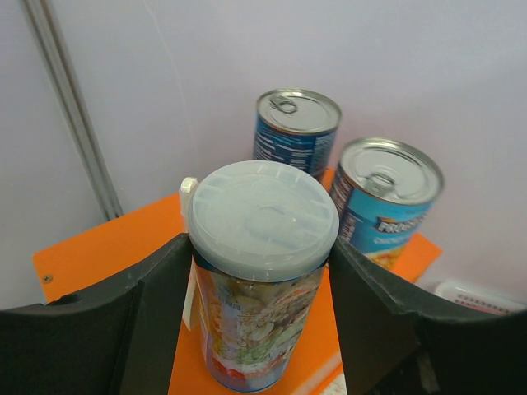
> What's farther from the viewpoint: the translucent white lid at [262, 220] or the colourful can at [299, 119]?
colourful can
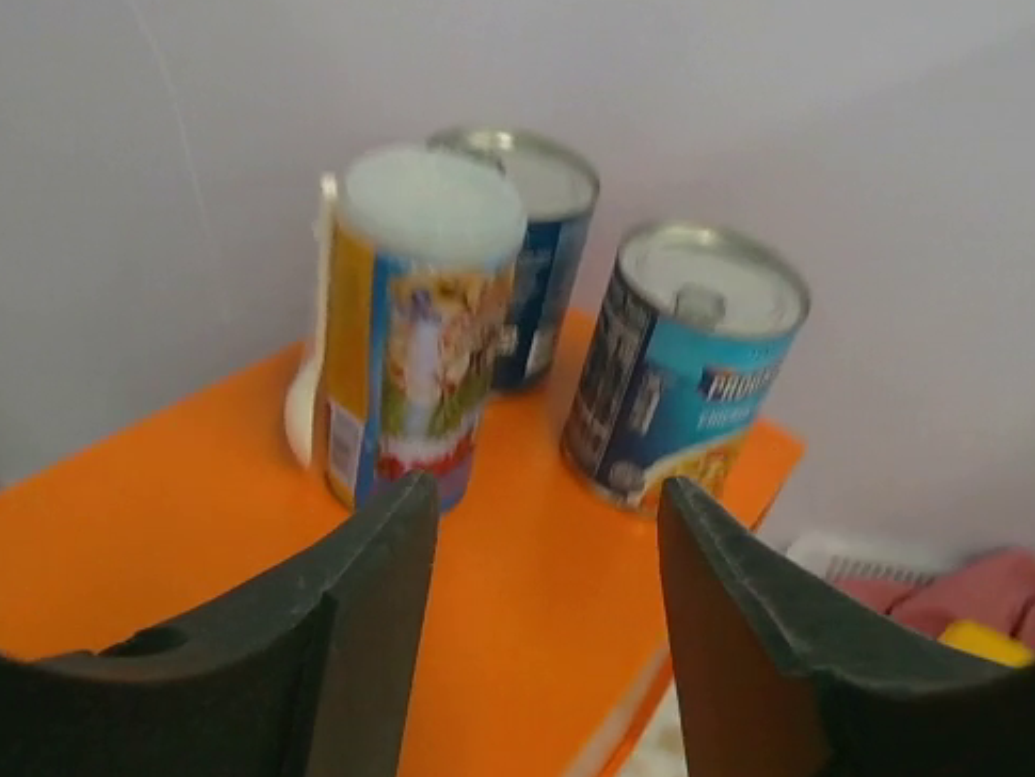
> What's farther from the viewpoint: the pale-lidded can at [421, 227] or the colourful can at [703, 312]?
colourful can
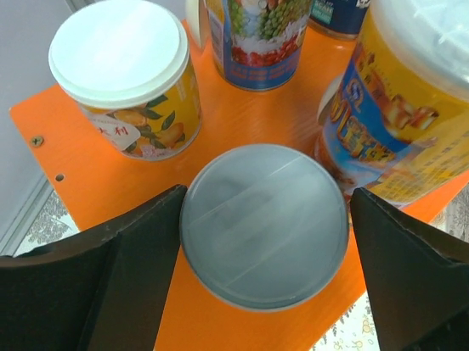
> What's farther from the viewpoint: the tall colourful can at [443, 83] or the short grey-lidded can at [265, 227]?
short grey-lidded can
